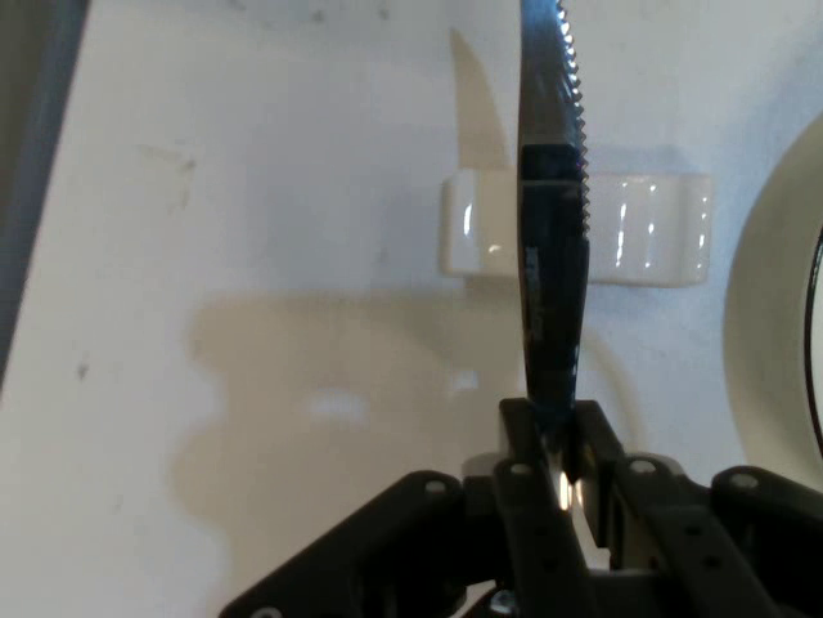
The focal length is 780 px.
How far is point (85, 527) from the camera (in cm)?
26.0
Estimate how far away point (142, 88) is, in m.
0.254
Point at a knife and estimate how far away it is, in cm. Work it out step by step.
Position in the image: (553, 243)
Edges: (518, 216), (587, 216)
Apparent size = 587 − 518 = 69 px
Physical size ≈ 1.3 cm
Depth = focal length × physical size / apparent size = 780 × 1.3 / 69 = 14.7 cm
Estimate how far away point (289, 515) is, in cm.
25.3
